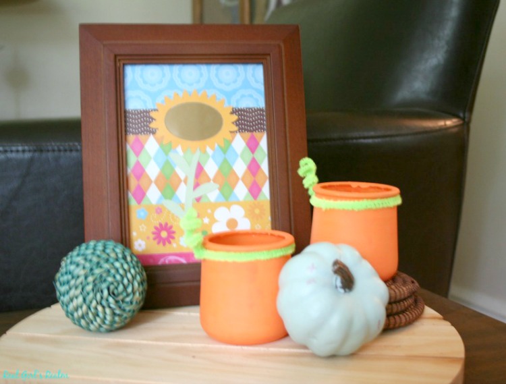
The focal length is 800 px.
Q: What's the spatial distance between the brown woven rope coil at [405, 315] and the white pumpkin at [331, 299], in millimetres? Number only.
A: 109
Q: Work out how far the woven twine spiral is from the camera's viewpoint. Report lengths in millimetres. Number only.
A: 627
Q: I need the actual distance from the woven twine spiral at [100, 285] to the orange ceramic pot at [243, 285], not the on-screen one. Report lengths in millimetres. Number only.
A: 113
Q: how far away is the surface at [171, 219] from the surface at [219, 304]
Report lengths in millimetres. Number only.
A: 121
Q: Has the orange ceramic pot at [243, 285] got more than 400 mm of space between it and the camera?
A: Yes
